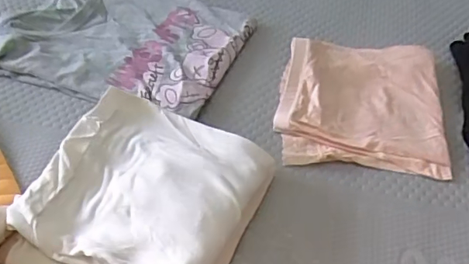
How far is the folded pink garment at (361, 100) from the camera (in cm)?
62.9
